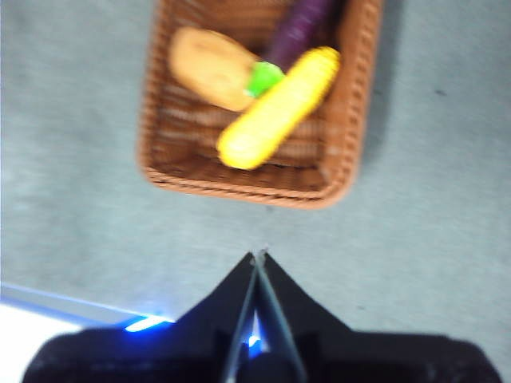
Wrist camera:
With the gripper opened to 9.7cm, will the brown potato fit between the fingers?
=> Yep
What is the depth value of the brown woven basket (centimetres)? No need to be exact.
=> 27cm
